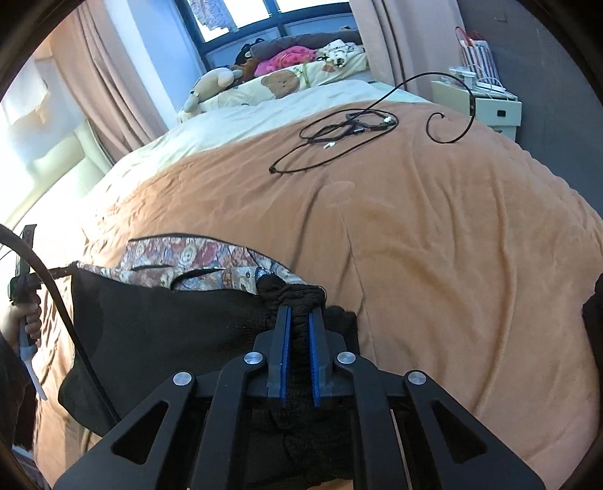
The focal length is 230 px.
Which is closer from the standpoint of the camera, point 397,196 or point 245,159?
point 397,196

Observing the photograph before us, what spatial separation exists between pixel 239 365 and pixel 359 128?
470 mm

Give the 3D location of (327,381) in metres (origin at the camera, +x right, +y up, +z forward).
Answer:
(0.010, -0.039, 0.072)

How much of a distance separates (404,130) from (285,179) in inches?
9.70

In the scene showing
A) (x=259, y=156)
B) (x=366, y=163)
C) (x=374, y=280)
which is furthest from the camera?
(x=259, y=156)

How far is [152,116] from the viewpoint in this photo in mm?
995

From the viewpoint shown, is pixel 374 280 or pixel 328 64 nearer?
pixel 374 280

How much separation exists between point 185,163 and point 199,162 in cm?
6.6

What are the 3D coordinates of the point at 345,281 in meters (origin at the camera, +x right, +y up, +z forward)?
(0.043, -0.018, 0.220)

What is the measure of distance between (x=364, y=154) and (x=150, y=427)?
39.3 cm

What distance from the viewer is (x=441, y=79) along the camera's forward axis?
87.1 cm

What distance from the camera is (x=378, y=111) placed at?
463 mm

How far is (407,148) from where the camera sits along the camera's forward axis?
32.8 cm

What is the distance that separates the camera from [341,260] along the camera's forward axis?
9.20 inches

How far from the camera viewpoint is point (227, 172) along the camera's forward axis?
0.444 metres

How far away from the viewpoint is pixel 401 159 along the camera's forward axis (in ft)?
1.026

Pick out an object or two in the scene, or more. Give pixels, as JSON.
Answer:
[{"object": "bunched black waistband", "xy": [297, 294]}, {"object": "pants", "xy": [169, 332]}, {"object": "white nightstand", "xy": [486, 105]}]

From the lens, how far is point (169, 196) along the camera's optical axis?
48.2 cm
